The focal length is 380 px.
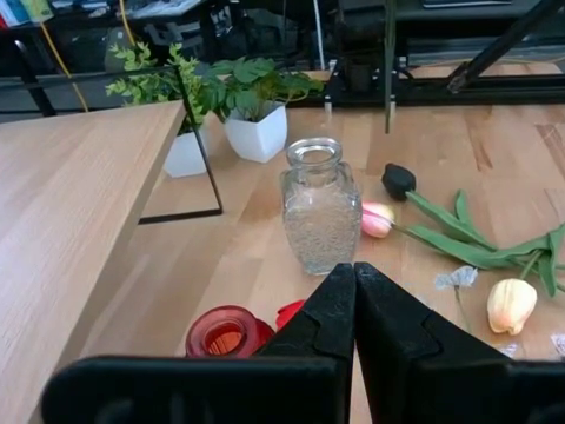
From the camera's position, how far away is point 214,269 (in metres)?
0.41

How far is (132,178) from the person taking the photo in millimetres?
280

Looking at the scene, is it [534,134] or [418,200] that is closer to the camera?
[418,200]

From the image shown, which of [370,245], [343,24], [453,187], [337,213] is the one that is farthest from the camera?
[343,24]

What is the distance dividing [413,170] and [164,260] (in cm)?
32.7

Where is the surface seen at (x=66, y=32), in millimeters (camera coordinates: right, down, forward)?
(-1241, -1036, 2272)

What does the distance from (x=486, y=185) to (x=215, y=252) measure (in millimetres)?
330

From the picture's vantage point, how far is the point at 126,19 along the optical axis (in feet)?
6.17

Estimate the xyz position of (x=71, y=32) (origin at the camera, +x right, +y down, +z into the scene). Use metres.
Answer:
(-1.185, -1.011, 2.216)

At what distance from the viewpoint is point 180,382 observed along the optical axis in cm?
3.6

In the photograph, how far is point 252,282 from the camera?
1.256ft

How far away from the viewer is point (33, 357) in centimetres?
17.3

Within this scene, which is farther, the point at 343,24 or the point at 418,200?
the point at 343,24

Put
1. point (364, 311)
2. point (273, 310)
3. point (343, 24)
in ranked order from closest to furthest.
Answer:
point (364, 311) < point (273, 310) < point (343, 24)

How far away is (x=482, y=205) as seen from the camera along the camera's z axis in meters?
0.42

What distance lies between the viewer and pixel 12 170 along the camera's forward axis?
1.035 ft

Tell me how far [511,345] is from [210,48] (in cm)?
240.4

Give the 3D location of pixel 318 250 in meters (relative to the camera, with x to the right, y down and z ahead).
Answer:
(0.033, 0.035, 0.346)

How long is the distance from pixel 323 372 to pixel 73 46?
111.62 inches

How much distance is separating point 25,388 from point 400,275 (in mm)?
297

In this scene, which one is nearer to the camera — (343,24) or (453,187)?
(453,187)

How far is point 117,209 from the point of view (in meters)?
0.25

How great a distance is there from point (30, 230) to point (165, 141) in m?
0.12
